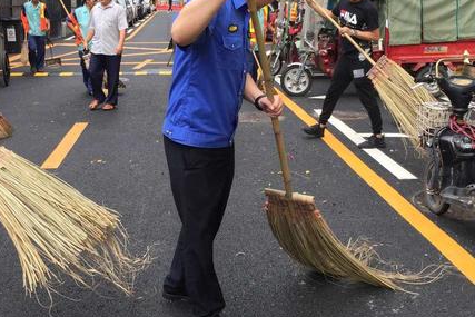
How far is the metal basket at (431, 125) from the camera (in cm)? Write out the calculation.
Endpoints: (430, 101), (430, 145)
Physical span ≈ 30.8 cm
Span in pixels = 145 - 101 = 44 px
Focal length ≈ 590 px
Depth = focal length · physical span / span in pixels = 590 · 30.8 / 44 = 413.0 cm
